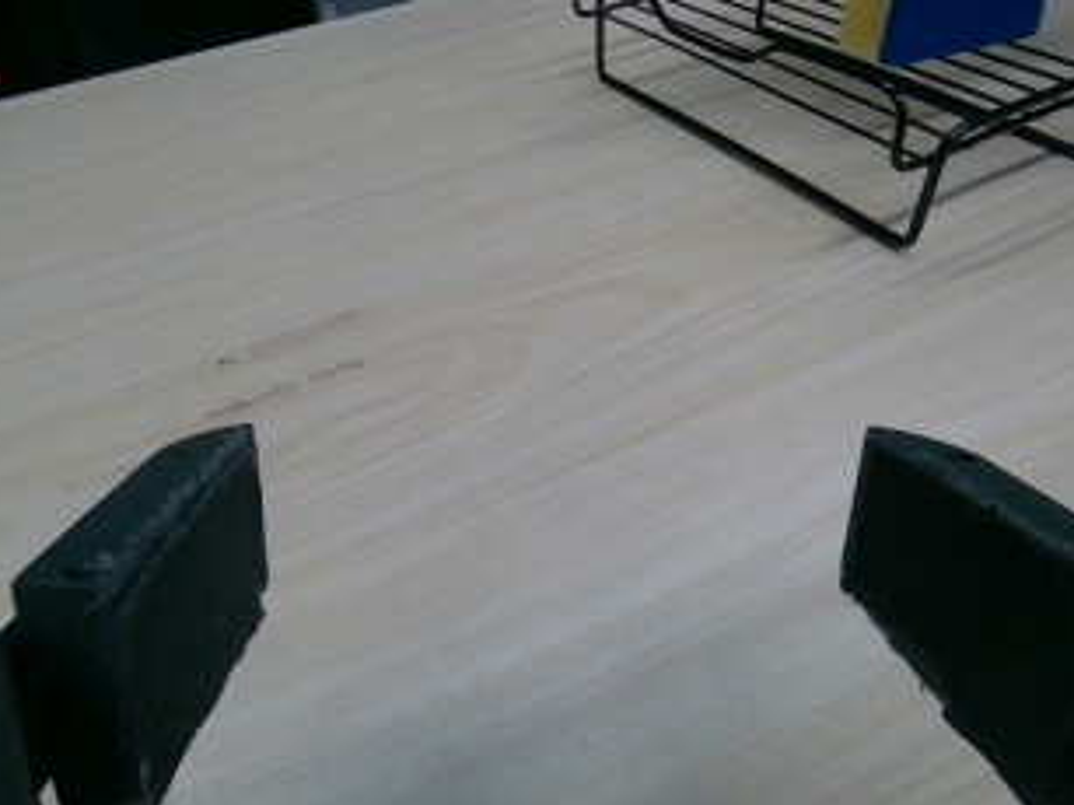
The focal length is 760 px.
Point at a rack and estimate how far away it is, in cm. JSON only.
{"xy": [925, 110], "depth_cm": 34.2}
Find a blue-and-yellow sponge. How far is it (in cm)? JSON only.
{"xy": [890, 33], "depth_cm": 29.2}
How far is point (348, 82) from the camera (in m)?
0.418
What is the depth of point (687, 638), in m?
0.179
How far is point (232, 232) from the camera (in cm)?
32.1
